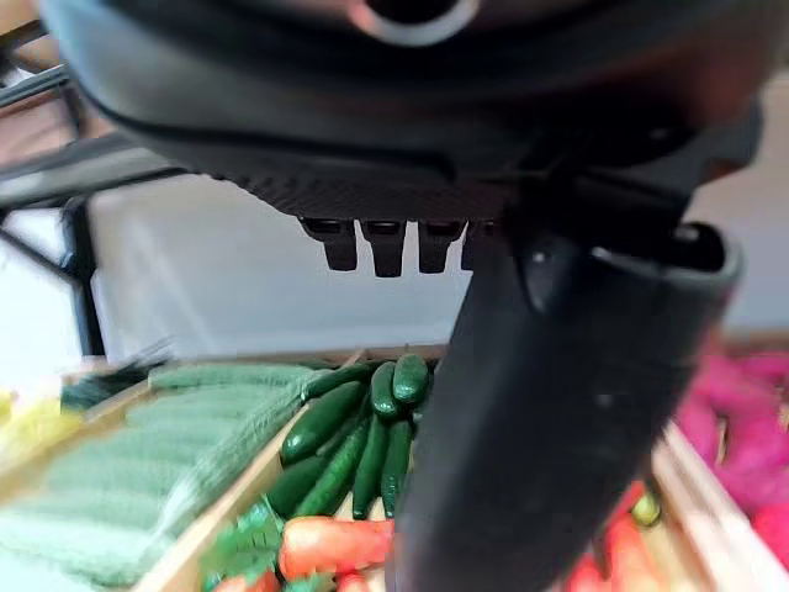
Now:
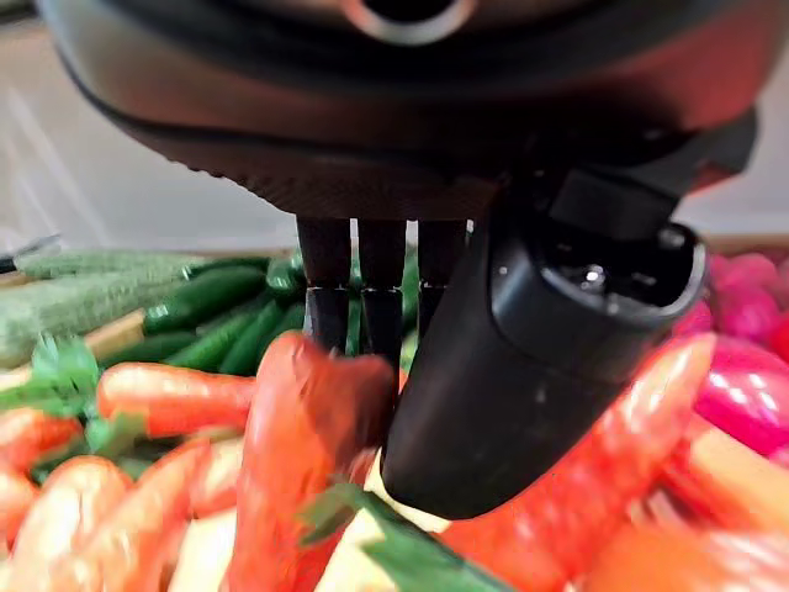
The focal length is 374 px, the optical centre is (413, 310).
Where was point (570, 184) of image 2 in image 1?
on the gripper
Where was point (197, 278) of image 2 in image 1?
[315, 400]
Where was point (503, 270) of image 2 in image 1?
on the gripper
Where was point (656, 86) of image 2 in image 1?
on the gripper
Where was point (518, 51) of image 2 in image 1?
on the gripper
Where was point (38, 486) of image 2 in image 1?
out of view
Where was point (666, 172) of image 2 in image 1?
on the gripper
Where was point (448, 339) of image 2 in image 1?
on the gripper
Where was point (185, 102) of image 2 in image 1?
on the gripper
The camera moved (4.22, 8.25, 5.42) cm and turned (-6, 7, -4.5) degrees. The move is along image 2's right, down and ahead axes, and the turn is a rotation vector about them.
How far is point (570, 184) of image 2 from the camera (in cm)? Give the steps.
Match in image 1: it moves with the camera, so can't triangulate
Depth ≈ 5.3 cm
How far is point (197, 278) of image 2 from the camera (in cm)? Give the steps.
Match in image 1: (315, 400)
Lens distortion: small
With the camera's turn undone = (315, 400) rotated by (6, -7, 4.5) degrees = (261, 352)
Parallax in y = 352 − 278 = 74 px
Pixels from centre = 352 − 310 = 42 px
Depth = (focal length × move down − pixels from centre × move ahead) ÷ parallax = (374 × 8.25 − 42 × 5.42) ÷ 74 = (3085.5 − 227.64) ÷ 74 = 2857.86 ÷ 74 = 38.6 cm
